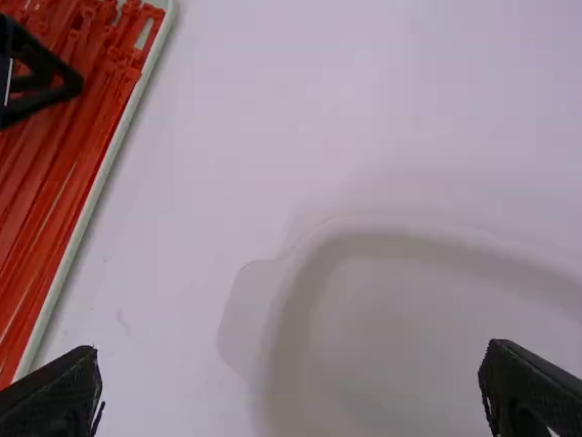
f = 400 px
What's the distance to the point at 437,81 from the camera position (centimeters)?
26.7 centimeters
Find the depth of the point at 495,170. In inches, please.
9.8 inches
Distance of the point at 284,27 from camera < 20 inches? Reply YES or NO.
YES
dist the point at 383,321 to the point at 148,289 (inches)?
6.0 inches
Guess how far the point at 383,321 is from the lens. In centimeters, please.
23.8 centimeters
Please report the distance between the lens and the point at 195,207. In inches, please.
10.8 inches
